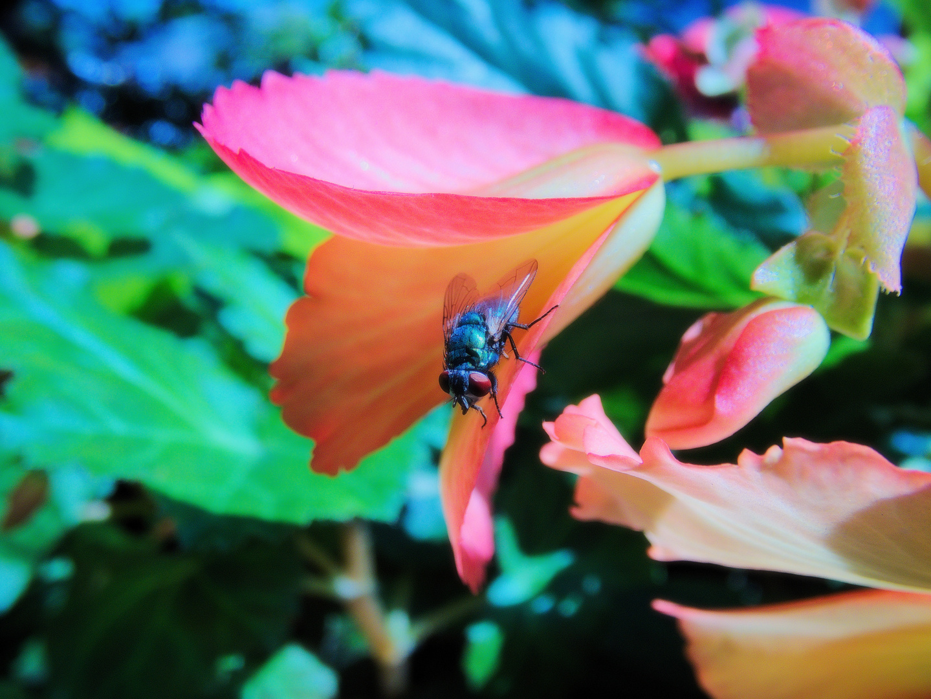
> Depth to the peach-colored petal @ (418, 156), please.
Approx. 65 millimetres.
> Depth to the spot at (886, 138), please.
Approx. 59 millimetres.
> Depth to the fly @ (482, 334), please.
Approx. 82 millimetres.
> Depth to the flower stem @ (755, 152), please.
Approx. 64 millimetres.
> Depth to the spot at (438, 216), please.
Approx. 55 millimetres.
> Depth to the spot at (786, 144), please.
Approx. 64 millimetres.
